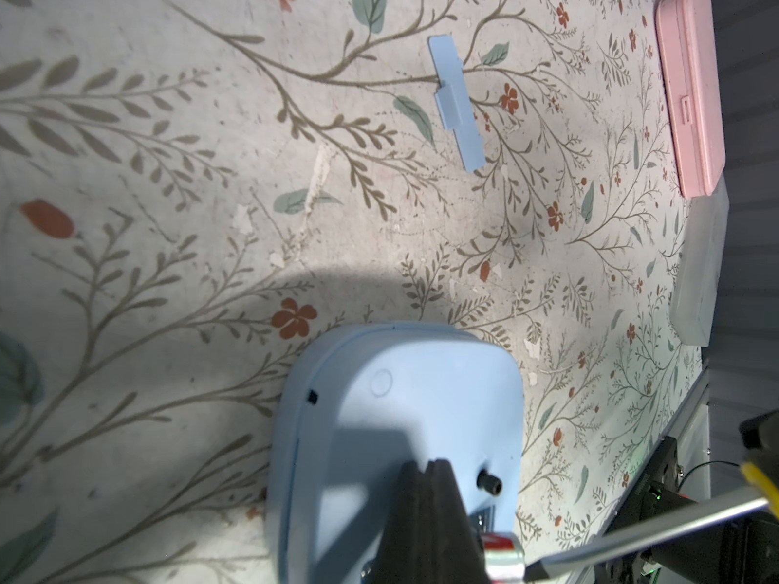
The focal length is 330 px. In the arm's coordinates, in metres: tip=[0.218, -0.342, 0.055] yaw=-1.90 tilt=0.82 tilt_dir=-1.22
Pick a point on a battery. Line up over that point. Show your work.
Battery: pixel (503, 551)
Going straight down, the gripper lands at: (352, 432)
Error right in the picture ≈ 0.020 m
Error up in the picture ≈ -0.023 m
Picture right, in the arm's axes = (cos(yaw), sin(yaw)) = (cos(-1.90), sin(-1.90)) = (-0.323, -0.946)
Picture up, in the arm's axes = (-sin(yaw), cos(yaw)) = (0.946, -0.323)
Move = error right * picture right + error up * picture up = 0.020 * (-0.323, -0.946) + (-0.023) * (0.946, -0.323) = (-0.028, -0.011) m
Target = tip + move = (0.218, -0.342) + (-0.028, -0.011) = (0.190, -0.353) m
Distance to move = sqrt((-0.028)^2 + (-0.011)^2) = 0.030 m
Lined up before moving (within 0.02 m)? 0.030 >= 0.02, so no
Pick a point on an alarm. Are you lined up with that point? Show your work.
Alarm: pixel (398, 399)
Going straight down, the gripper lands at: (352, 432)
Error right in the picture ≈ -0.007 m, after correcting for the viewing angle (in raw pixels, the point is right of the landing spot)
Error up in the picture ≈ 0.022 m
Picture right, in the arm's axes = (cos(yaw), sin(yaw)) = (cos(-1.90), sin(-1.90)) = (-0.323, -0.946)
Picture up, in the arm's axes = (-sin(yaw), cos(yaw)) = (0.946, -0.323)
Move = error right * picture right + error up * picture up = -0.007 * (-0.323, -0.946) + 0.022 * (0.946, -0.323) = (0.023, 0.000) m
Target = tip + move = (0.218, -0.342) + (0.023, 0.000) = (0.241, -0.342) m
Distance to move = sqrt(0.023^2 + 0.000^2) = 0.023 m
Lined up (within 0.02 m)? 0.023 >= 0.02, so no
